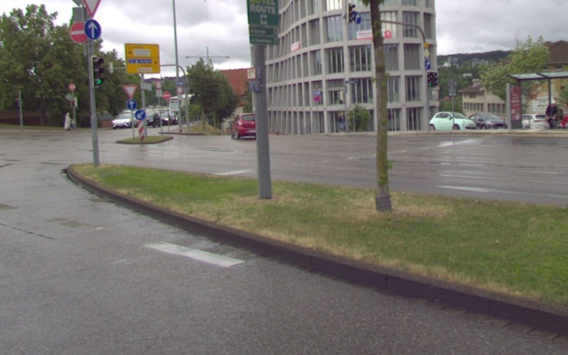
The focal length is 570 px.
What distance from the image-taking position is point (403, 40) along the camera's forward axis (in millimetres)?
62678

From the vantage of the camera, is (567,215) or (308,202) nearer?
(567,215)

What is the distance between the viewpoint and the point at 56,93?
55.9 metres

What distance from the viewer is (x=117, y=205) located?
10713 millimetres

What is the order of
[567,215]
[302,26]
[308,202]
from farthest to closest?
[302,26]
[308,202]
[567,215]

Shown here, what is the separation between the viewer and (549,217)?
7.45 m

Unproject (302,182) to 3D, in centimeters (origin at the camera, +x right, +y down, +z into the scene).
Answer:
(43, 11, 1323)

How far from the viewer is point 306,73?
2801 inches

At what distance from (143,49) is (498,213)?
28531 mm

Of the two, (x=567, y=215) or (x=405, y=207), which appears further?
(x=405, y=207)

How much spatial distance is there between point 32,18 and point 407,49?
40006mm

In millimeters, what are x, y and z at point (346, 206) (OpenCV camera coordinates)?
(966, 416, 8696)

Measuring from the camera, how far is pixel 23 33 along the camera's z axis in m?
55.5

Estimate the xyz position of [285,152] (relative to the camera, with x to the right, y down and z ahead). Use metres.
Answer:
(0.08, -0.99, 23.22)

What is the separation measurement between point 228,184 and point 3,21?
60.1 metres

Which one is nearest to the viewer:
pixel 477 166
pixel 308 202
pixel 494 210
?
pixel 494 210

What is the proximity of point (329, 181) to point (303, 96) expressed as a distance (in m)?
59.0

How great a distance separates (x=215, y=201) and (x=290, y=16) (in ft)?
227

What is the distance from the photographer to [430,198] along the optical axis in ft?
30.8

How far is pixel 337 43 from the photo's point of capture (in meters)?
64.5

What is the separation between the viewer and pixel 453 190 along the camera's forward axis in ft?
37.1

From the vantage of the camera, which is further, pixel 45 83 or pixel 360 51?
pixel 360 51

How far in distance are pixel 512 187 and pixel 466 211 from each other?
3784 millimetres
